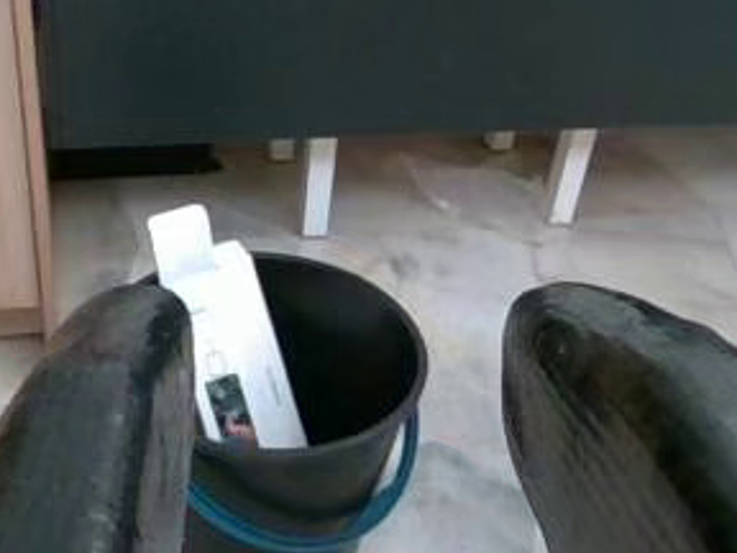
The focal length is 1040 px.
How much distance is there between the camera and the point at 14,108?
3.520 feet

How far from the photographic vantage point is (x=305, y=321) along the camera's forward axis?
1.055 meters

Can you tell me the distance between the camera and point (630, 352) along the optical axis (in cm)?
8.1

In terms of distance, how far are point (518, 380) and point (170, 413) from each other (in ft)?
0.110

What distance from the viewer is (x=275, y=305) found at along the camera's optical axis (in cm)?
105.4

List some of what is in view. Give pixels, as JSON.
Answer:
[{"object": "bin", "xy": [300, 433]}]

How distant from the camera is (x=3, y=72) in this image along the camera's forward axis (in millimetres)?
1049

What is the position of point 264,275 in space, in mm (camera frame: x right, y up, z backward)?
(-105, 2, -1041)

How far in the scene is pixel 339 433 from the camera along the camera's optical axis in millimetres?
1070

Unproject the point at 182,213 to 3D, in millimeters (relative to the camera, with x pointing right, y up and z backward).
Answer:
(-171, 59, -945)

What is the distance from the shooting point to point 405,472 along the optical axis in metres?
0.968

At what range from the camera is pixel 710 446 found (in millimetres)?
70
